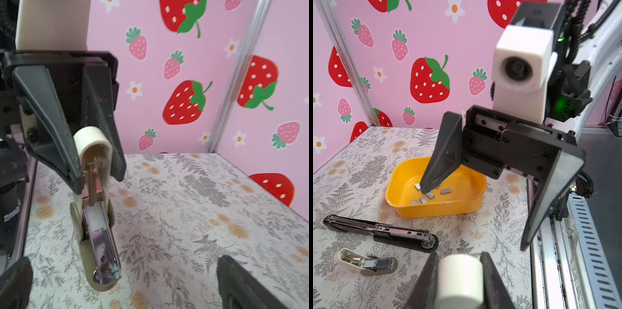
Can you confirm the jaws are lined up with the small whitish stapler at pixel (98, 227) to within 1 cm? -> no
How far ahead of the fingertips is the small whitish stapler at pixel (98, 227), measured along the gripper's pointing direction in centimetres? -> approx. 4.4 cm
